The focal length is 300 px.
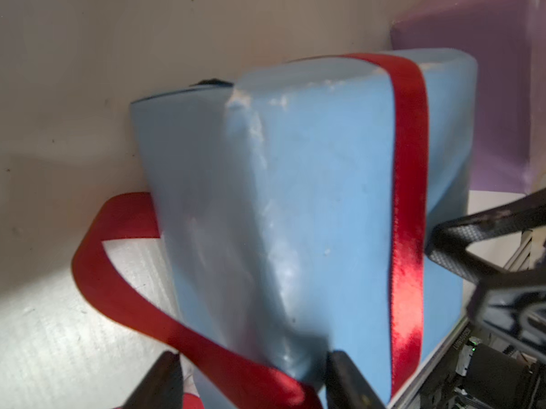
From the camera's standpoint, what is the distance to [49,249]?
0.110 meters

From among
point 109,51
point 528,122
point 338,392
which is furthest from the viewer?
point 528,122

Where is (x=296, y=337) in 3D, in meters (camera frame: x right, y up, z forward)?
(0.006, -0.035, 0.087)

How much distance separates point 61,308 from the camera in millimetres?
116

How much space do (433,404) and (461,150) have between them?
1.135ft

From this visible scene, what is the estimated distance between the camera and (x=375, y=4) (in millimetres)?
203

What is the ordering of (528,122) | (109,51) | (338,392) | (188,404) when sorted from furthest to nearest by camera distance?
(528,122) → (188,404) → (109,51) → (338,392)

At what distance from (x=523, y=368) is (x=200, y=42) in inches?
19.18

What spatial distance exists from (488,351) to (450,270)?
35.7 centimetres

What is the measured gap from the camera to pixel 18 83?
95 millimetres

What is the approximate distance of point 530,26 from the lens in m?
0.171

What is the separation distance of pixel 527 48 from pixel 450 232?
0.384 feet

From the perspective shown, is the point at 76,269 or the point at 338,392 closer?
the point at 338,392

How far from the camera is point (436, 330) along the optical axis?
0.157 m

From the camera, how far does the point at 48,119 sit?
10.2 cm

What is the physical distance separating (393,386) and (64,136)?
161 millimetres

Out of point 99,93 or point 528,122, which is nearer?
point 99,93

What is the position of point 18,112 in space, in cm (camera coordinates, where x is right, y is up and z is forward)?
(-8.6, 2.9, 9.7)

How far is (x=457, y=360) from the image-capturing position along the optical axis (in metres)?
0.401

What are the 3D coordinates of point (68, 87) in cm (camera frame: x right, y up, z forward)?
(-7.4, 4.0, 10.4)

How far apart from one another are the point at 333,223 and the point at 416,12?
18.8 centimetres

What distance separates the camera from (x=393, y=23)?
21.4 cm
